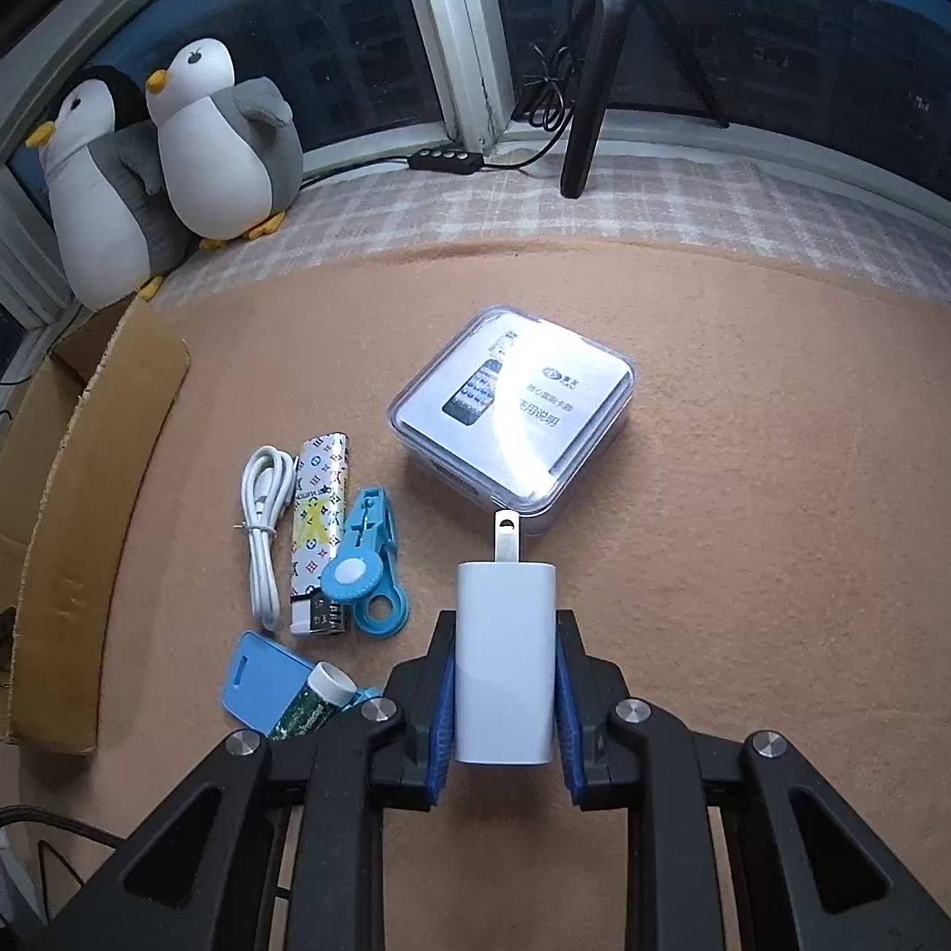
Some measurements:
A gripper closing on the white charger plug needs an opening of about 2.2 cm.
The vector from the blue tag at (254, 676) to the patterned power bank at (315, 535) has a length of 6.1 cm.
Measured from the camera, the closer of the patterned power bank and the green tube is the green tube.
The photo places the tan counter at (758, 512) at a depth of 14.6 cm.
As the crow flies, the green tube at (312, 701) to the tan counter is 16.5 cm.
The blue tag lies at roughly 14.5 cm from the camera.
Relative to the camera, the white charger plug sits at a depth of 9.6 cm.
